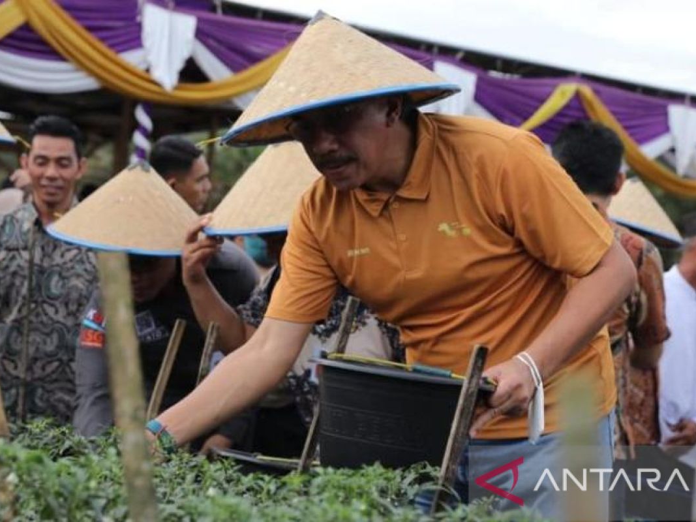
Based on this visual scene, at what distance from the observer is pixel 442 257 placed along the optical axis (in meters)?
2.62

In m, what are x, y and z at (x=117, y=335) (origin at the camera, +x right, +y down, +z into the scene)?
(-0.26, 0.08, 1.51)

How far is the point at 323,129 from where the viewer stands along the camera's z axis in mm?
2564

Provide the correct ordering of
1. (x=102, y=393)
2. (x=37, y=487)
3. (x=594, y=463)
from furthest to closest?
(x=102, y=393) > (x=37, y=487) > (x=594, y=463)

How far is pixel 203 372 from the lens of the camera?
11.9ft

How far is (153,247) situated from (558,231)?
160 centimetres

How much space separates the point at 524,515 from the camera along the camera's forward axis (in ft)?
6.09

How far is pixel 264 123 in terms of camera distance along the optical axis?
2684 millimetres

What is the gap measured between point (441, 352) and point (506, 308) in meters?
0.17

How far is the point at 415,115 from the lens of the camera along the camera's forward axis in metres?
2.72

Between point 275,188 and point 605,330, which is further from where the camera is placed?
point 275,188

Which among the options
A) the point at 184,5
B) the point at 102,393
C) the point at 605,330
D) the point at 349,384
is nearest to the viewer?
the point at 349,384

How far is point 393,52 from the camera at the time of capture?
2671 mm

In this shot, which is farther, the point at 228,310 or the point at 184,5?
the point at 184,5

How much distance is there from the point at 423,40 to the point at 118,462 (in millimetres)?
7588

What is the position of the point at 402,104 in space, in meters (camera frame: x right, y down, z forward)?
(0.11, -0.32, 2.70)

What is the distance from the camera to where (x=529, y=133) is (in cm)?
265

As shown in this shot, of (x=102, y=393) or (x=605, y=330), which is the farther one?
(x=102, y=393)

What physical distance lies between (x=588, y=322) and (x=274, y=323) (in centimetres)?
67

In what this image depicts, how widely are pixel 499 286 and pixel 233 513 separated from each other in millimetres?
1002

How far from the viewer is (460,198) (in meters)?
2.61

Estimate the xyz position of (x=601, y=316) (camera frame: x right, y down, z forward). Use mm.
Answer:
(481, 106, 2530)

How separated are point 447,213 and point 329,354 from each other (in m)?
0.36
